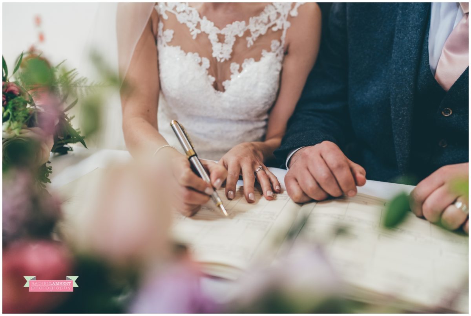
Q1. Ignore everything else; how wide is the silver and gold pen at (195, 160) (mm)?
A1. 11

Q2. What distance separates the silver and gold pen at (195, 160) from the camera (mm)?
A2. 510

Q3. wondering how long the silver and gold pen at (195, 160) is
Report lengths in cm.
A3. 13.0

